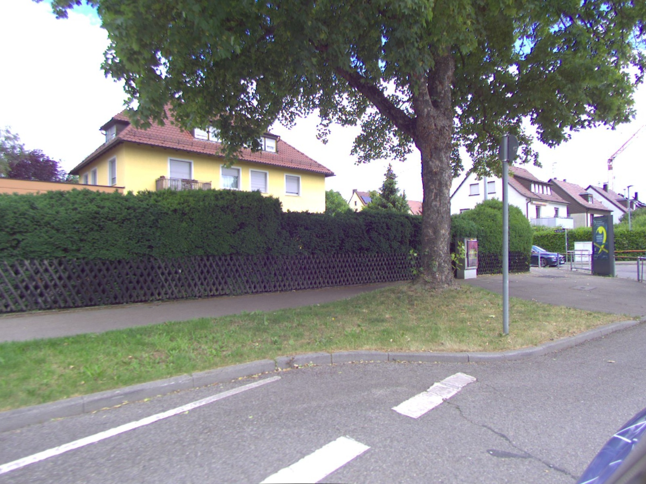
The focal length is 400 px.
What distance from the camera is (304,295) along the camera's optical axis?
9.53 metres

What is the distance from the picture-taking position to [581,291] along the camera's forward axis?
1145 centimetres

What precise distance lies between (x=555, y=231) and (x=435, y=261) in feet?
105

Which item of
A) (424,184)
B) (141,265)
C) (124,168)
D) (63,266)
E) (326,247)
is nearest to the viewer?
(63,266)

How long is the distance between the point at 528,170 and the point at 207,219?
2042 inches

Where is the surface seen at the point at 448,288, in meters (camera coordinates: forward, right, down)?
(8.78, 2.69, 0.96)

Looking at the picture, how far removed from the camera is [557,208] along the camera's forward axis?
48.1 meters

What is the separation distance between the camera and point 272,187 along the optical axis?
27456 mm

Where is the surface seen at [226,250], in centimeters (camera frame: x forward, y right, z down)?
(932, -227, 19)

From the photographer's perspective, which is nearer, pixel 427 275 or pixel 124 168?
pixel 427 275

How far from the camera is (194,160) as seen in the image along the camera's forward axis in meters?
23.5

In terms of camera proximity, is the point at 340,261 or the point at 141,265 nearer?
the point at 141,265

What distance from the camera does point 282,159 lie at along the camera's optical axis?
28131 millimetres

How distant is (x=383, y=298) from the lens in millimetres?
8299

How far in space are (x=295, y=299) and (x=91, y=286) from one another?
15.3 ft

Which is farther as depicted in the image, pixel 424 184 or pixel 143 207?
pixel 424 184

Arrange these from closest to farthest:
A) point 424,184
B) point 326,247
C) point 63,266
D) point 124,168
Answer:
point 63,266
point 424,184
point 326,247
point 124,168

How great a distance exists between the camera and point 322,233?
42.5 feet

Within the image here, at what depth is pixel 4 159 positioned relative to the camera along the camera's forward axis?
28556 mm

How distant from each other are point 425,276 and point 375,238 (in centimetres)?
350

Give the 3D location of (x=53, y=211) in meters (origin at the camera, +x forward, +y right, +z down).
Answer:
(7.20, -5.01, -0.55)

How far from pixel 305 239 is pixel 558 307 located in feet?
19.6

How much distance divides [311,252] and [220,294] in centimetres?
284
